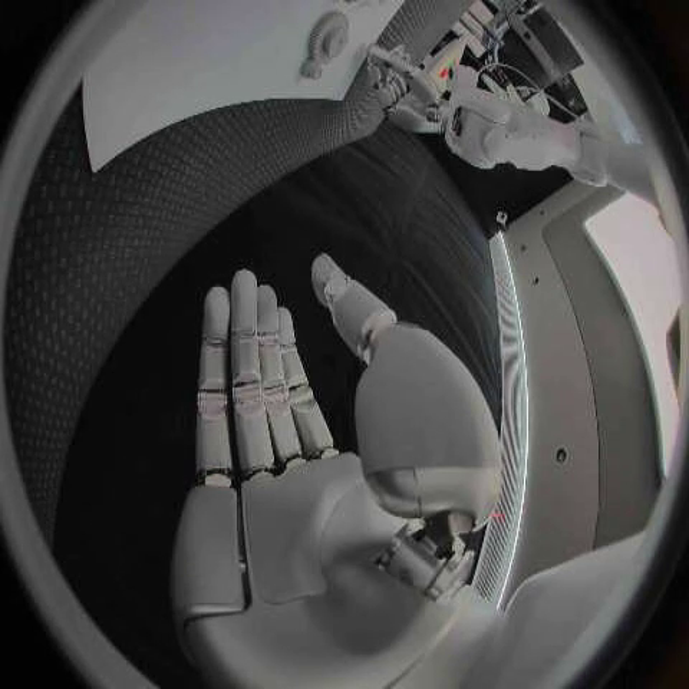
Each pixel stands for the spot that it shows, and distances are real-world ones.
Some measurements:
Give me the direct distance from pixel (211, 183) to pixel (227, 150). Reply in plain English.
The straight-line distance between pixel (211, 183) and pixel (227, 150) is 1.3 in.

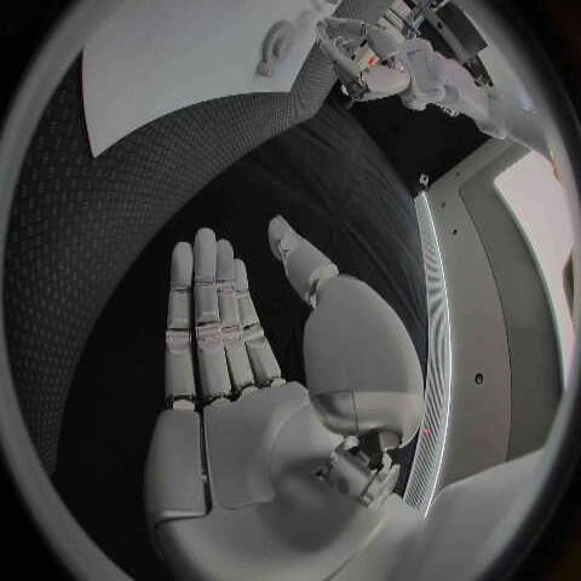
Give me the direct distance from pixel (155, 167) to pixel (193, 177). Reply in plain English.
The straight-line distance between pixel (155, 167) and pixel (193, 177) is 3.0 in.

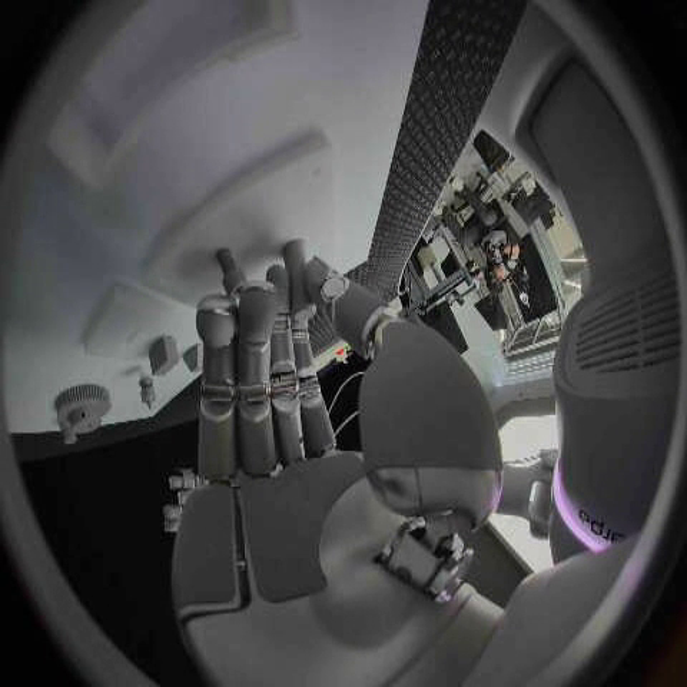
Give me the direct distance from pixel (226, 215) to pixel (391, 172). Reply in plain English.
The straight-line distance between pixel (226, 215) and pixel (391, 172) is 4.8 in.

